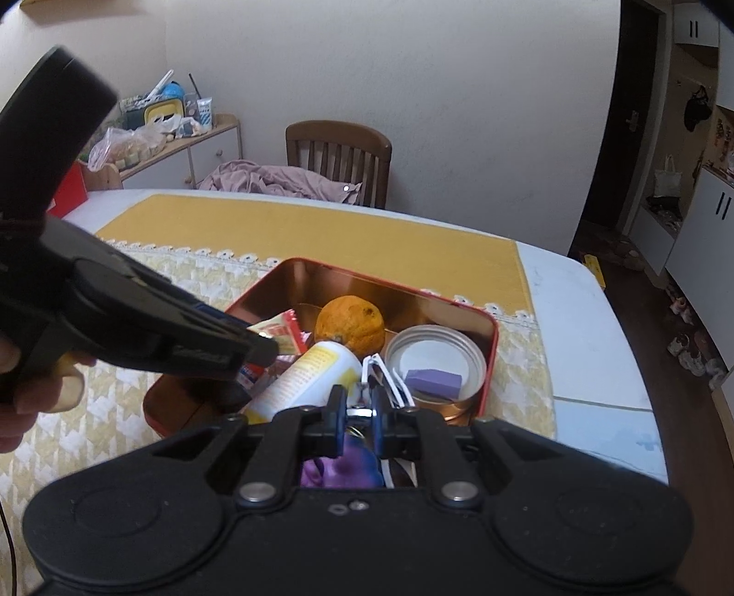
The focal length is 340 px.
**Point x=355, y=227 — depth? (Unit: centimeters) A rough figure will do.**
47

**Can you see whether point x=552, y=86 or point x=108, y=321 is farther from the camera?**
point x=552, y=86

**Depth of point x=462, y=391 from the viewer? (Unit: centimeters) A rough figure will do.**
23

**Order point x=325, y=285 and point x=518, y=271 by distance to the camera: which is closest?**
point x=325, y=285

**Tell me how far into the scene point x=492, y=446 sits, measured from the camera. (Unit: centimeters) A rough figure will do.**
7

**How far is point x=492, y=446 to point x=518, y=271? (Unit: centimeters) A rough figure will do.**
38

